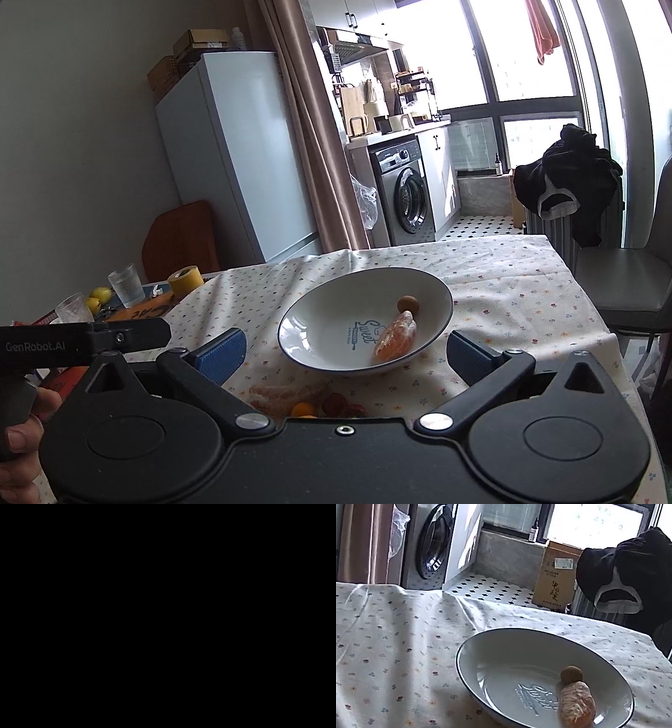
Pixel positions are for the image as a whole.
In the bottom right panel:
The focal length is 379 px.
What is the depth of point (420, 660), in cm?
44.8
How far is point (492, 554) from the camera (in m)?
2.950
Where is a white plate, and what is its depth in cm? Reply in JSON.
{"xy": [499, 670], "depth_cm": 45.3}
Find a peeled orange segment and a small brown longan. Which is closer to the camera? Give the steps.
Peeled orange segment: at (576, 705), depth ~ 39.9 cm
Small brown longan: at (570, 672), depth ~ 45.2 cm
Compare the depths: 39.9 < 45.2
Closer to the camera: peeled orange segment
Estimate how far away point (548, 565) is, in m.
2.548
